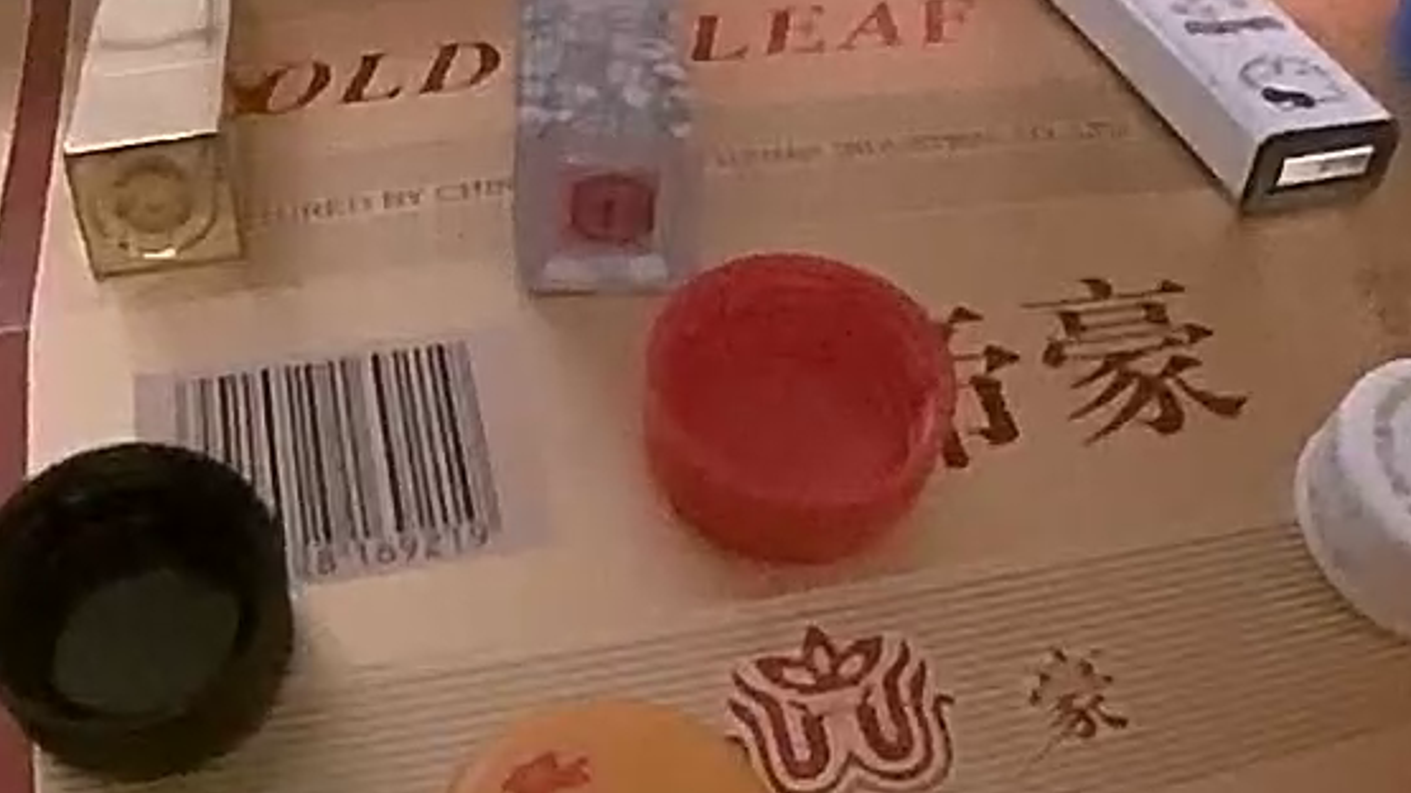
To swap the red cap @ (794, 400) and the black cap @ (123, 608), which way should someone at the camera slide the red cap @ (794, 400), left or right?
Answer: Left.
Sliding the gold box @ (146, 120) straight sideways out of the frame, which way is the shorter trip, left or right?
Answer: Left.
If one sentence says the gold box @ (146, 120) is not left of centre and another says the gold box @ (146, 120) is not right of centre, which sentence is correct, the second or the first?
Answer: The second.
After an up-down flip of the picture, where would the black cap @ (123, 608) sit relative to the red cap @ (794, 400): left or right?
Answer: Left.
